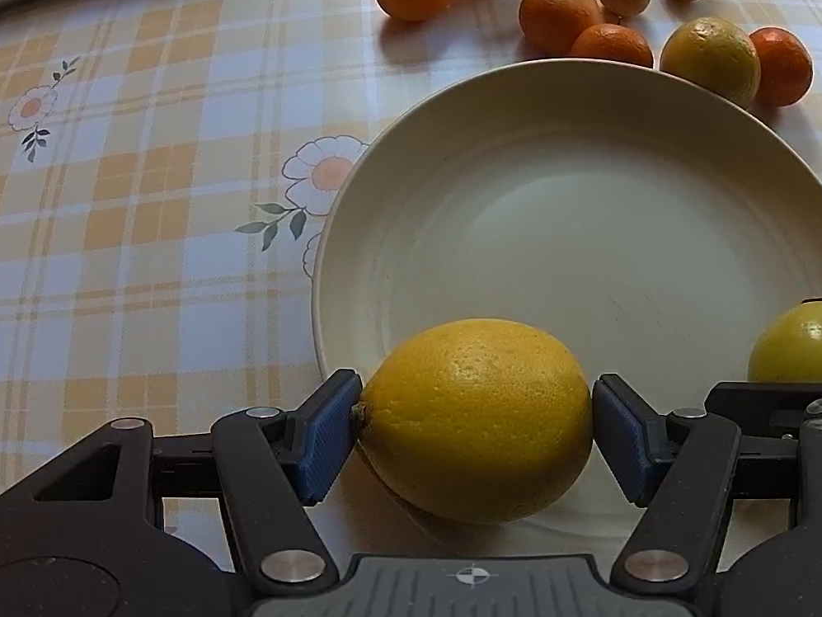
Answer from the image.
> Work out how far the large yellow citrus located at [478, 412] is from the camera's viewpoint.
roughly 0.129 meters
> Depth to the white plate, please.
roughly 0.237 meters
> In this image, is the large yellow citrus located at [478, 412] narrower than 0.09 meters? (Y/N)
Y
